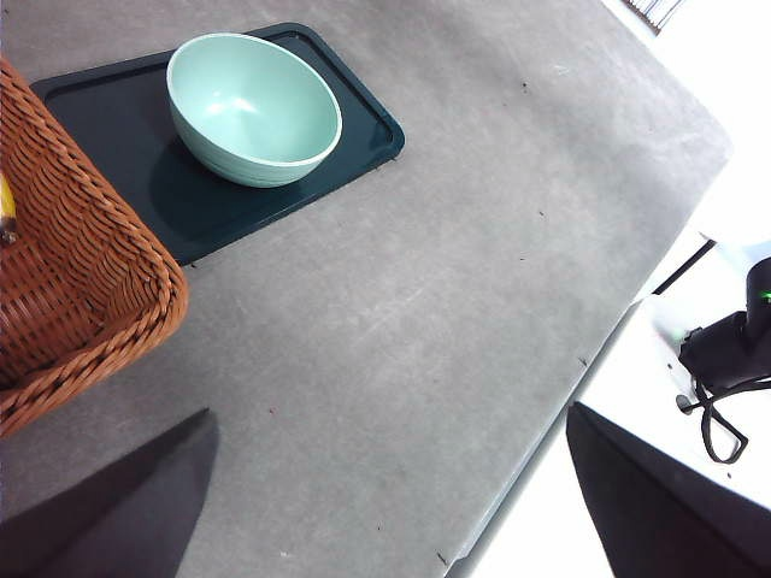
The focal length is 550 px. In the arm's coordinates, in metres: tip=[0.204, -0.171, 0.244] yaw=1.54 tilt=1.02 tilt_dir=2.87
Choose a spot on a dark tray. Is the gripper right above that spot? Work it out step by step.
Dark tray: pixel (111, 107)
Going straight down, the gripper lands at: (245, 570)
Error right in the picture ≈ -0.144 m
Error up in the picture ≈ 0.286 m
Picture right, in the arm's axes = (cos(yaw), sin(yaw)) = (cos(1.54), sin(1.54)) = (0.031, 1.000)
Picture up, in the arm's axes = (-sin(yaw), cos(yaw)) = (-1.000, 0.031)
Move = error right * picture right + error up * picture up = -0.144 * (0.031, 1.000) + 0.286 * (-1.000, 0.031) = (-0.290, -0.135) m
New position = tip + move = (0.204, -0.171) + (-0.290, -0.135) = (-0.086, -0.306) m
Length of the move = sqrt((-0.290)^2 + (-0.135)^2) = 0.320 m
Lined up (within 0.02 m)? 0.320 >= 0.02, so no
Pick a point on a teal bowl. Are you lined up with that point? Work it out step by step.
Teal bowl: pixel (255, 113)
Going straight down, the gripper lands at: (245, 570)
Error right in the picture ≈ -0.047 m
Error up in the picture ≈ 0.321 m
Picture right, in the arm's axes = (cos(yaw), sin(yaw)) = (cos(1.54), sin(1.54)) = (0.031, 1.000)
Picture up, in the arm's axes = (-sin(yaw), cos(yaw)) = (-1.000, 0.031)
Move = error right * picture right + error up * picture up = -0.047 * (0.031, 1.000) + 0.321 * (-1.000, 0.031) = (-0.322, -0.037) m
New position = tip + move = (0.204, -0.171) + (-0.322, -0.037) = (-0.118, -0.208) m
Length of the move = sqrt((-0.322)^2 + (-0.037)^2) = 0.324 m
Lined up (within 0.02 m)? 0.324 >= 0.02, so no
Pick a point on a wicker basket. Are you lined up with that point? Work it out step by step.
Wicker basket: pixel (94, 292)
Going straight down, the gripper lands at: (245, 570)
Error right in the picture ≈ -0.110 m
Error up in the picture ≈ 0.131 m
Picture right, in the arm's axes = (cos(yaw), sin(yaw)) = (cos(1.54), sin(1.54)) = (0.031, 1.000)
Picture up, in the arm's axes = (-sin(yaw), cos(yaw)) = (-1.000, 0.031)
Move = error right * picture right + error up * picture up = -0.110 * (0.031, 1.000) + 0.131 * (-1.000, 0.031) = (-0.134, -0.106) m
New position = tip + move = (0.204, -0.171) + (-0.134, -0.106) = (0.070, -0.277) m
Length of the move = sqrt((-0.134)^2 + (-0.106)^2) = 0.171 m
Lined up (within 0.02 m)? 0.171 >= 0.02, so no
